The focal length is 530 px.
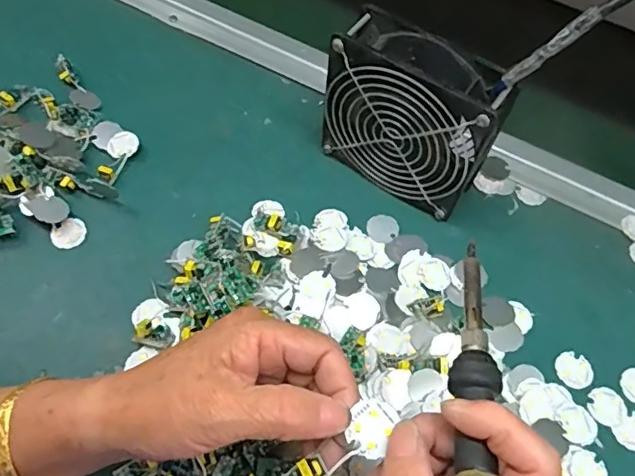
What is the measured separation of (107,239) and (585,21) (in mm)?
340

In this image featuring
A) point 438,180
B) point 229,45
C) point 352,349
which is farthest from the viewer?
point 229,45

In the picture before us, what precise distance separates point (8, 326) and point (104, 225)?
0.09 metres

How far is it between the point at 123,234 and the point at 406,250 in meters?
0.21

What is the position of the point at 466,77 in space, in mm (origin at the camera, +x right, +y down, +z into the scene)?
(95, -102, 338)

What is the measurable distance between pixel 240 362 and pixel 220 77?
0.32 m

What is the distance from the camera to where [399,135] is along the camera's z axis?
1.213 feet

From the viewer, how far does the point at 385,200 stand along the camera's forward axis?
41.6 centimetres

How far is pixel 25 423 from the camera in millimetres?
245

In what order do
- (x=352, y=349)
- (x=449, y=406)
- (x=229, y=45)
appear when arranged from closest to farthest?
(x=449, y=406) < (x=352, y=349) < (x=229, y=45)

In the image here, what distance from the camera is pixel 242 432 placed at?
0.717ft

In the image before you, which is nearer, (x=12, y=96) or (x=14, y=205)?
(x=14, y=205)

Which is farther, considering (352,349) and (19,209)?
(19,209)

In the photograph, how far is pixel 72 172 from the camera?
0.41 meters

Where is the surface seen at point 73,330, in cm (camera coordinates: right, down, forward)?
(-16.5, 6.2, 36.0)

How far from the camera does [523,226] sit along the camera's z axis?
1.360ft

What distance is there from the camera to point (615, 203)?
0.42 meters

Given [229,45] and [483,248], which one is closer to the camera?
[483,248]

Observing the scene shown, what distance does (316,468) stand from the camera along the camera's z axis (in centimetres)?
23.5

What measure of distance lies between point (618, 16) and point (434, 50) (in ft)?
0.90

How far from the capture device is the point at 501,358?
36.0 cm

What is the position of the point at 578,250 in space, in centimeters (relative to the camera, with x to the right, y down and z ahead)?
(20.0, 0.9, 40.7)

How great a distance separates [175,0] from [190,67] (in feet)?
0.29
